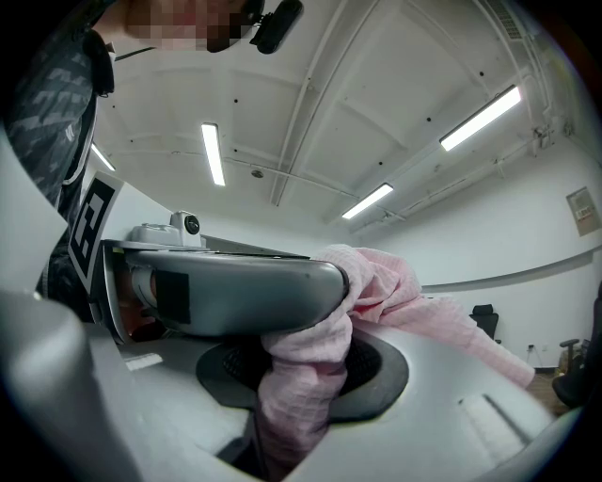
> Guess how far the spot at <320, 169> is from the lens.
258 cm
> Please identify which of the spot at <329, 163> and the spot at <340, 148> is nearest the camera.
the spot at <340, 148>
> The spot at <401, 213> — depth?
277 cm
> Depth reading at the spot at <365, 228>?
386 cm
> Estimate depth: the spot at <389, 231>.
336 cm
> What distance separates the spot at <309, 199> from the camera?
348 cm
